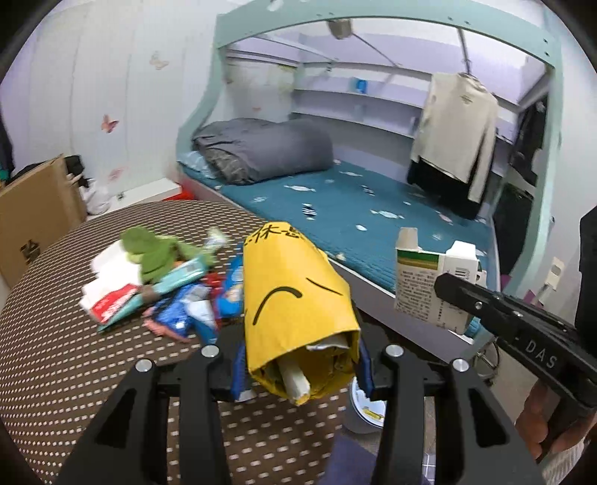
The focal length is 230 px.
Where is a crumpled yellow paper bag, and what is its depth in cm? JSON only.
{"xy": [295, 306], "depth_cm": 8.2}
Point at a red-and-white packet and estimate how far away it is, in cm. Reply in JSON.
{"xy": [112, 302], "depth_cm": 18.1}
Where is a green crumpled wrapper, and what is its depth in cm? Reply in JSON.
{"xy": [149, 250], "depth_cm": 23.9}
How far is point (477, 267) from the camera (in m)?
0.125
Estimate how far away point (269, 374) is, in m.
0.085
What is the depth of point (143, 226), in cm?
33.5
